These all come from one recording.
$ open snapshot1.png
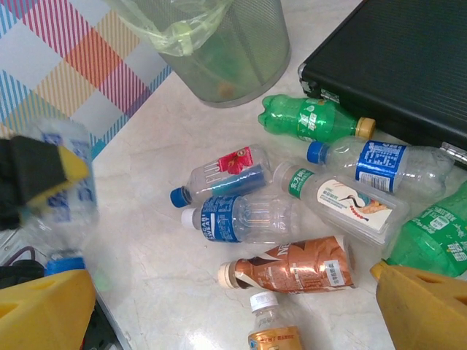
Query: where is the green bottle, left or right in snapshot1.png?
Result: right
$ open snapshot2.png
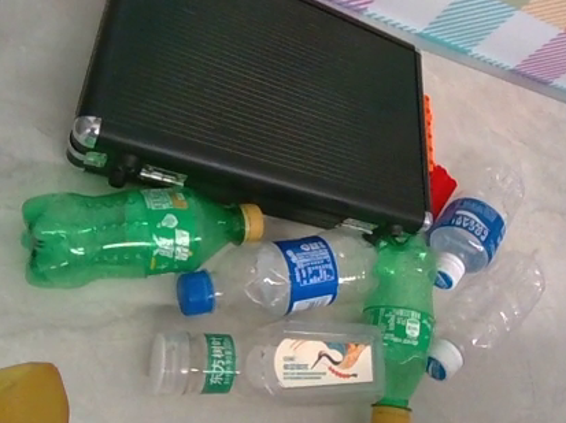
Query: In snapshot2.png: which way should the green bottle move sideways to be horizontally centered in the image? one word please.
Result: right
